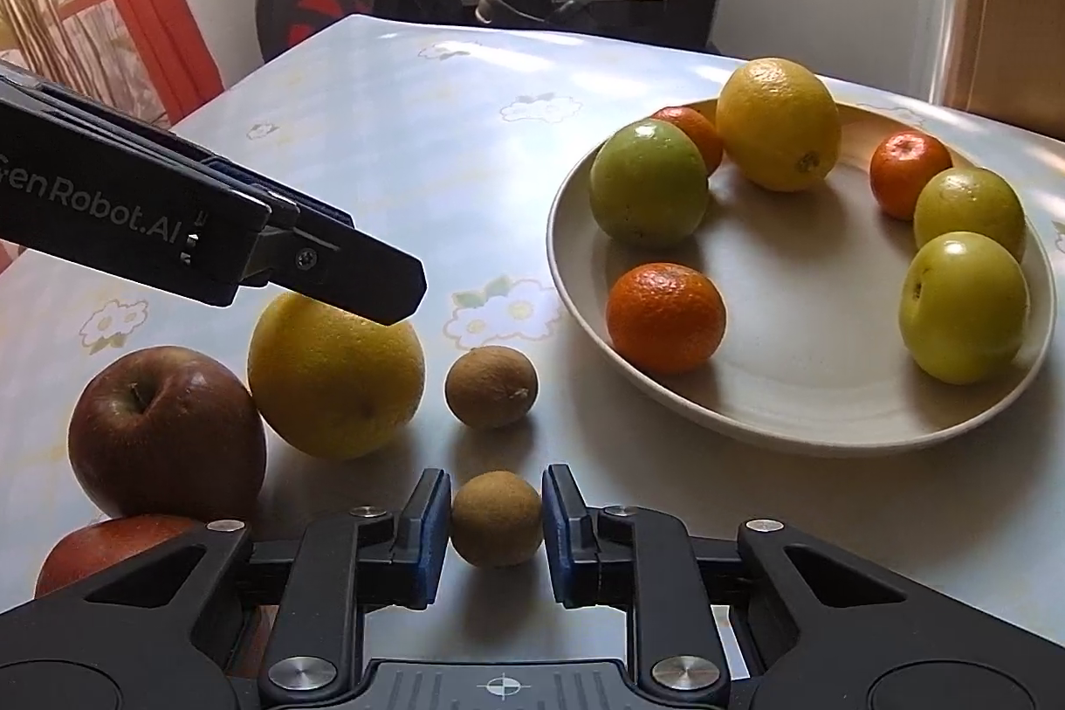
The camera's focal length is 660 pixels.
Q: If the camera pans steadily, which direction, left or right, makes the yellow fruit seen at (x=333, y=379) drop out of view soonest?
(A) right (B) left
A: (A) right
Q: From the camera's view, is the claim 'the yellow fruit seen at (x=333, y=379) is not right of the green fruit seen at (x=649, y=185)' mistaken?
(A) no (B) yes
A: (A) no
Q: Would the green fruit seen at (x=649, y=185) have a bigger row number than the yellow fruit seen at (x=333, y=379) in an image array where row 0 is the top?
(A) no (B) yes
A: (A) no
